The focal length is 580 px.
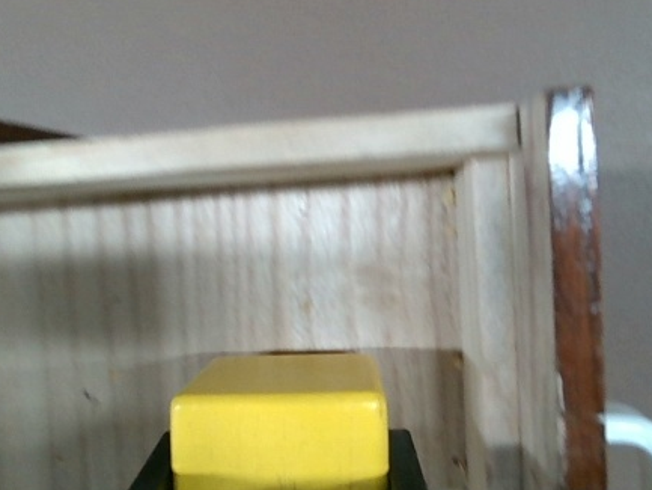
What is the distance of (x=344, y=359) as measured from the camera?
175mm

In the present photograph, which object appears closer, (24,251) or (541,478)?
(541,478)

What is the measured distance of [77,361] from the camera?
199mm

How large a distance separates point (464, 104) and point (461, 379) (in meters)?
0.157

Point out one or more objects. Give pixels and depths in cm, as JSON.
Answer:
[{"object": "yellow block", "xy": [279, 486], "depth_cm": 13.6}]

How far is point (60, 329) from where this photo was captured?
19.9cm

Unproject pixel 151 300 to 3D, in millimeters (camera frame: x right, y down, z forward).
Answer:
(-59, 19, 195)

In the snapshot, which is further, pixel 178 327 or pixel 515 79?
pixel 515 79

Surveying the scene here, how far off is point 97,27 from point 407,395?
267mm

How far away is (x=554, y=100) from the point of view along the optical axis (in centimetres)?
11.6

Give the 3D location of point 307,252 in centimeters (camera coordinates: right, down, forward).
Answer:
(-0.6, 0.2, 18.6)

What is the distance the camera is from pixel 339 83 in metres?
0.302

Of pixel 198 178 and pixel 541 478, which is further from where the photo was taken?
pixel 198 178

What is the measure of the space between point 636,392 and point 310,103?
21.9 centimetres

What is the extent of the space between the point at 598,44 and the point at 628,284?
11.7 centimetres

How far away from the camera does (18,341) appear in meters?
0.199

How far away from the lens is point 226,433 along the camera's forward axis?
0.137 metres

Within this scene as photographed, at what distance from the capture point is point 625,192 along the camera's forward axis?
28.1 cm
